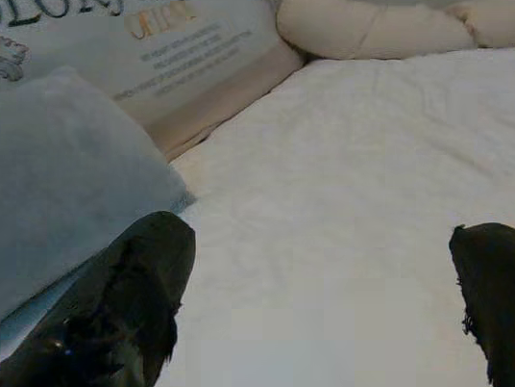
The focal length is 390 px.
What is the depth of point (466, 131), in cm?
60.8
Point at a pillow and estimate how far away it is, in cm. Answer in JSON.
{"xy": [74, 171], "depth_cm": 43.0}
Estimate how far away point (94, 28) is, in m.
0.599
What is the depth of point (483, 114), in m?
0.649
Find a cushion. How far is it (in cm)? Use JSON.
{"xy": [387, 27], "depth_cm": 100.7}
